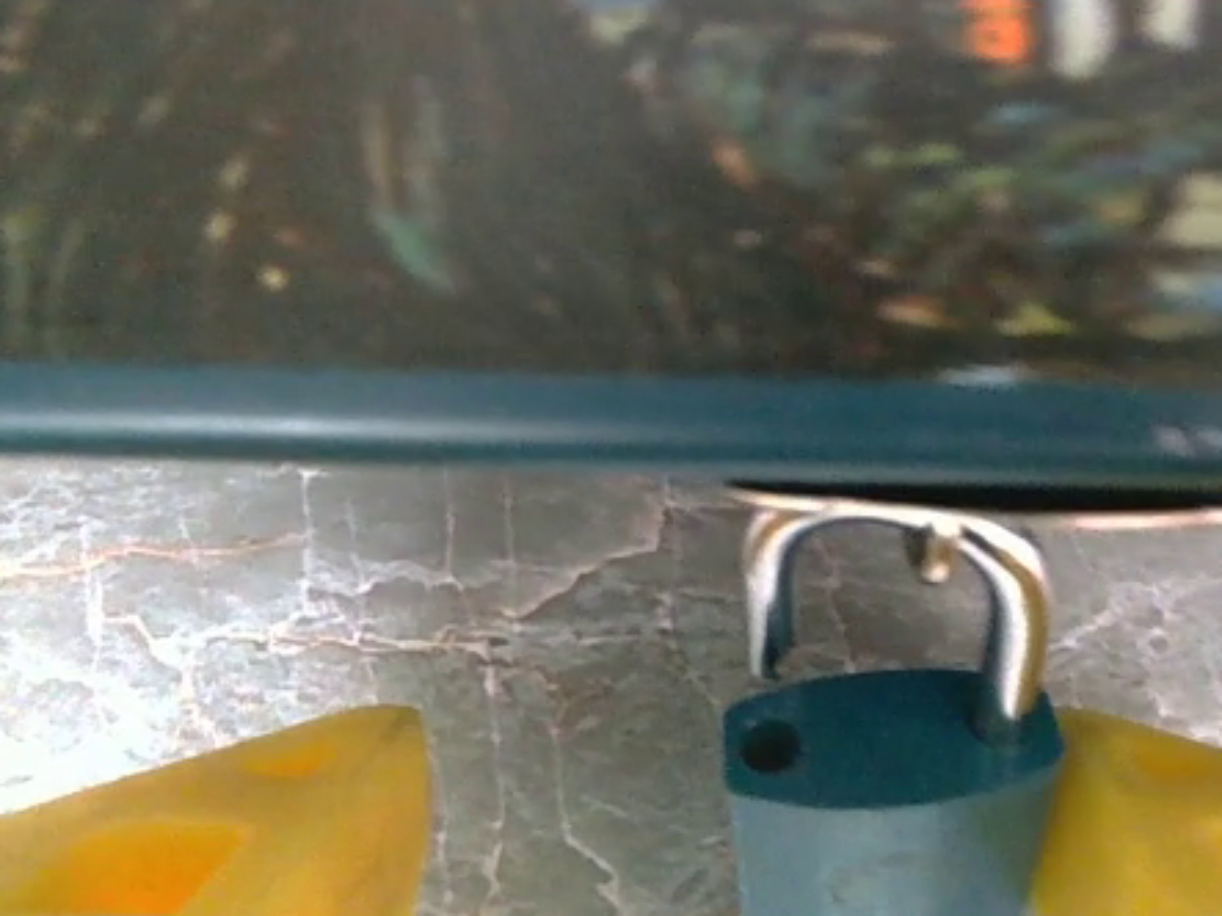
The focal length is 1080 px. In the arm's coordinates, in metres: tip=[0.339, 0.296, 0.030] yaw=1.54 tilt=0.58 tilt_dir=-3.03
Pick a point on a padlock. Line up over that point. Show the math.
Padlock: pixel (892, 831)
Where the gripper would land: (727, 758)
Offset right in the image ≈ 0.013 m
Offset up in the image ≈ -0.001 m
Image right, in the arm's axes = (cos(yaw), sin(yaw)) = (cos(1.54), sin(1.54)) = (0.031, 1.000)
Image up, in the arm's axes = (-sin(yaw), cos(yaw)) = (-1.000, 0.031)
Move = offset right × image right + offset up × image up = 0.013 × (0.031, 1.000) + (-0.001) × (-1.000, 0.031) = (0.001, 0.013) m
Target = tip + move = (0.339, 0.296) + (0.001, 0.013) = (0.340, 0.309) m
Length of the move = √(0.001² + 0.013²) = 0.013 m
Lined up already (within 0.02 m)? 0.013 < 0.02, so yes
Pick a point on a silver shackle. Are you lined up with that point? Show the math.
Silver shackle: pixel (1019, 605)
Where the gripper would land: (727, 758)
Offset right in the image ≈ 0.023 m
Offset up in the image ≈ 0.016 m
Image right, in the arm's axes = (cos(yaw), sin(yaw)) = (cos(1.54), sin(1.54)) = (0.031, 1.000)
Image up, in the arm's axes = (-sin(yaw), cos(yaw)) = (-1.000, 0.031)
Move = offset right × image right + offset up × image up = 0.023 × (0.031, 1.000) + 0.016 × (-1.000, 0.031) = (-0.015, 0.023) m
Target = tip + move = (0.339, 0.296) + (-0.015, 0.023) = (0.324, 0.319) m
Length of the move = √((-0.015)² + 0.023²) = 0.027 m
Lined up (within 0.02 m)? 0.027 ≥ 0.02, so no
